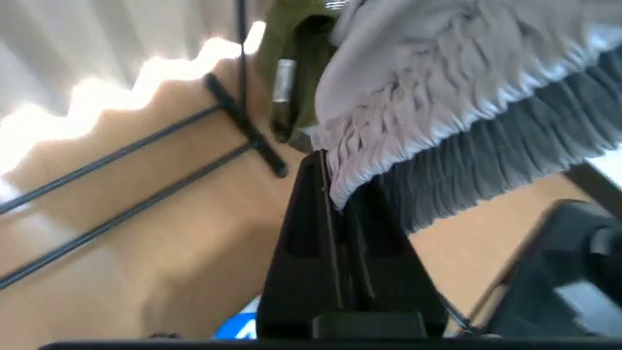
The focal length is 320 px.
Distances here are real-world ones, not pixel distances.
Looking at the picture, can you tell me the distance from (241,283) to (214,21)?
70.5cm

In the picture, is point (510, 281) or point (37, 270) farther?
point (37, 270)

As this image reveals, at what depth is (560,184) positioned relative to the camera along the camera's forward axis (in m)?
1.012

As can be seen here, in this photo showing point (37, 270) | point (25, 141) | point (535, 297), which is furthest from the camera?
point (25, 141)

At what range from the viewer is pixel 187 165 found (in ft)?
2.673

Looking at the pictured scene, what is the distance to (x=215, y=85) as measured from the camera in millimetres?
923

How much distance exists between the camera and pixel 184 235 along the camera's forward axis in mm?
741

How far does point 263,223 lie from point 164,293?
267 mm

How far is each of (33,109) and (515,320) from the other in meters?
1.014

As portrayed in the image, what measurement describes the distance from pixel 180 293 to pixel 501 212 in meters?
0.885

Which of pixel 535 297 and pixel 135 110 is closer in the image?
pixel 535 297

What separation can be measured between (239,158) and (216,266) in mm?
284

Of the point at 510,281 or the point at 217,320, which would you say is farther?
the point at 217,320

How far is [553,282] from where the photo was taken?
13.37 inches

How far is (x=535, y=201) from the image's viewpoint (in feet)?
3.083

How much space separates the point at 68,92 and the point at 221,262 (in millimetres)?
564

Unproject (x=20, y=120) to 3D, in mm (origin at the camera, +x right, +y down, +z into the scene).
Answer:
(-679, -129, 756)

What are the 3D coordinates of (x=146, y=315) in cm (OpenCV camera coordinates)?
(-33.0, 29.7, 65.6)

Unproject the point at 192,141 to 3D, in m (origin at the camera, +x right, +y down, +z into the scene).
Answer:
(-0.298, -0.087, 0.845)

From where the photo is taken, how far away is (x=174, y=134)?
844 millimetres

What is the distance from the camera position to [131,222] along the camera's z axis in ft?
2.400

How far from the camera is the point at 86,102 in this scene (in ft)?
2.711

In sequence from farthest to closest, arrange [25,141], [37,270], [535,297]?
[25,141]
[37,270]
[535,297]
